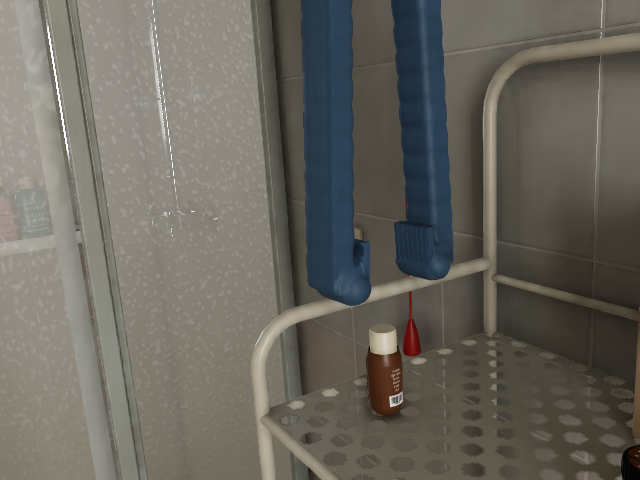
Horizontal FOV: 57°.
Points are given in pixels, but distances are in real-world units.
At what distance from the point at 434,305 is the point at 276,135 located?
1.379 ft

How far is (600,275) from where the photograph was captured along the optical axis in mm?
530

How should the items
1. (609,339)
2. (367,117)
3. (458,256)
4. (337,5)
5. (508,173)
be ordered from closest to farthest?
(337,5), (609,339), (508,173), (458,256), (367,117)

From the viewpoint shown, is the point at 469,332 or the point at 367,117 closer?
the point at 469,332

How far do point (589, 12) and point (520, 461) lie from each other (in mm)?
368

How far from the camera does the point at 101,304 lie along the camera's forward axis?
2.883 ft

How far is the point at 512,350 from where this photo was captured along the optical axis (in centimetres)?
57.1

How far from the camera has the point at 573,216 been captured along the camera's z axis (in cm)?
54.3

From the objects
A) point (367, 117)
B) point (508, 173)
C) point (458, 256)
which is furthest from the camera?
point (367, 117)

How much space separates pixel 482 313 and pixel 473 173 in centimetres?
15.9

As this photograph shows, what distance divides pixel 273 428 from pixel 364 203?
16.68 inches

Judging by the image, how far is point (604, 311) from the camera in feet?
1.648

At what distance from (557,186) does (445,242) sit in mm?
161

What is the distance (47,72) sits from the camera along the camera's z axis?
82.0cm

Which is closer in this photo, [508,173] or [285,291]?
[508,173]

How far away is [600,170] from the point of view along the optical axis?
512mm

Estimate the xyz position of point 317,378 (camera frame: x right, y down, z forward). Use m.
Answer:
(-0.004, 0.246, 1.040)

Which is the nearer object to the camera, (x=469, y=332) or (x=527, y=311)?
(x=527, y=311)

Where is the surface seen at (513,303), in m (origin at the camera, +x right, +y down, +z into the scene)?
(0.205, 0.067, 0.623)

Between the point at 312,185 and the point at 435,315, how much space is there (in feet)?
1.258

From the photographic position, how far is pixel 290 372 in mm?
1075

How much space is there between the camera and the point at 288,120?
0.968 meters

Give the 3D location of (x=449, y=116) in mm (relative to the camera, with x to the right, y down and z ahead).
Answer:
(145, -138, 655)
